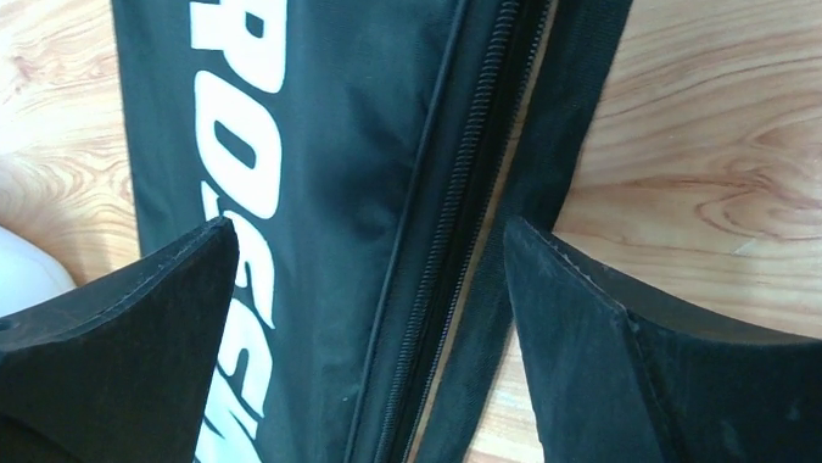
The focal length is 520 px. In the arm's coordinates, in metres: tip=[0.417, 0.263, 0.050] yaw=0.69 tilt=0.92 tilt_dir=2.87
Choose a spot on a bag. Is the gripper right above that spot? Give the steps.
Bag: at (348, 12)
Spot straight below the gripper: (382, 219)
Error right in the picture ~ -0.009 m
Error up in the picture ~ 0.062 m
Picture right, in the arm's axes = (cos(yaw), sin(yaw)) = (cos(0.69), sin(0.69)) = (0.771, 0.637)
Picture up, in the arm's axes = (-sin(yaw), cos(yaw)) = (-0.637, 0.771)
Move = error right * picture right + error up * picture up = -0.009 * (0.771, 0.637) + 0.062 * (-0.637, 0.771) = (-0.046, 0.042) m
New position = tip + move = (0.417, 0.263) + (-0.046, 0.042) = (0.371, 0.305) m
Length of the move = sqrt((-0.046)**2 + 0.042**2) = 0.062 m
Lined up (within 0.02 m)? 0.062 >= 0.02, so no
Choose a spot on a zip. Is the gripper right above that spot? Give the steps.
Zip: at (507, 57)
Spot straight below the gripper: (382, 219)
Error right in the picture ~ 0.037 m
Error up in the picture ~ 0.048 m
Picture right, in the arm's axes = (cos(yaw), sin(yaw)) = (cos(0.69), sin(0.69)) = (0.771, 0.637)
Picture up, in the arm's axes = (-sin(yaw), cos(yaw)) = (-0.637, 0.771)
Move = error right * picture right + error up * picture up = 0.037 * (0.771, 0.637) + 0.048 * (-0.637, 0.771) = (-0.002, 0.061) m
New position = tip + move = (0.417, 0.263) + (-0.002, 0.061) = (0.415, 0.324) m
Length of the move = sqrt((-0.002)**2 + 0.061**2) = 0.061 m
Lined up (within 0.02 m)? 0.061 >= 0.02, so no
